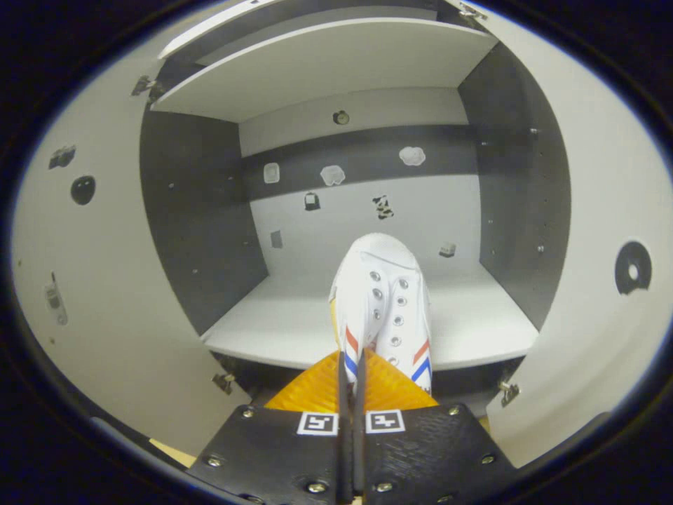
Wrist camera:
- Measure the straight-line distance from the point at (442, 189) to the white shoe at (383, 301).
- About 36.5 centimetres.
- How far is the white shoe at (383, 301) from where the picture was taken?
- About 13.8 centimetres.
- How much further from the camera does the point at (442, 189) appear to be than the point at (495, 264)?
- About 5.7 centimetres.
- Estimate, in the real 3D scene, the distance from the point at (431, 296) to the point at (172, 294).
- About 41.3 centimetres.
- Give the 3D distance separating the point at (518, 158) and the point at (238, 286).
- About 55.8 centimetres.
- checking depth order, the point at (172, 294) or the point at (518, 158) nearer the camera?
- The point at (518, 158).
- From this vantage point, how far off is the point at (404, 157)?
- About 39.8 centimetres.
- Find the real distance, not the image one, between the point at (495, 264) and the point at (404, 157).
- About 29.2 centimetres.
